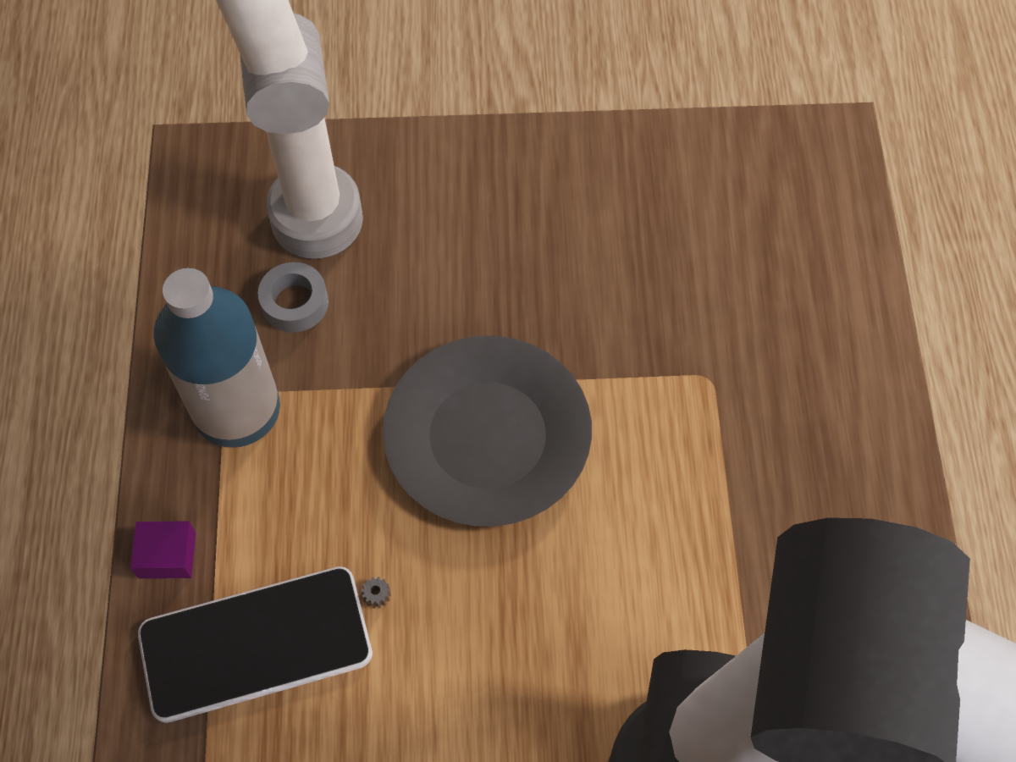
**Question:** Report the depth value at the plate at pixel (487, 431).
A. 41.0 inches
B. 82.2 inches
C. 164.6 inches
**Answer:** A

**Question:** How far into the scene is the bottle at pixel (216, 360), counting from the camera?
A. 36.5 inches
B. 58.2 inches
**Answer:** A

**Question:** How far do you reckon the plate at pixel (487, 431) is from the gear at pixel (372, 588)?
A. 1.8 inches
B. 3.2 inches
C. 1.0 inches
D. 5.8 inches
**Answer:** D

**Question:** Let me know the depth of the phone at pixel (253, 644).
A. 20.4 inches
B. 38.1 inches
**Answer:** B

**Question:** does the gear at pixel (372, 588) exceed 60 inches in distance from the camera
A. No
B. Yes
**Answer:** A

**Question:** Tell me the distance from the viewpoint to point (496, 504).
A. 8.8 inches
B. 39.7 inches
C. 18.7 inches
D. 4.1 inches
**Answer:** B

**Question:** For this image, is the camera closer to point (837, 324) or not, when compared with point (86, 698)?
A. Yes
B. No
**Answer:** A

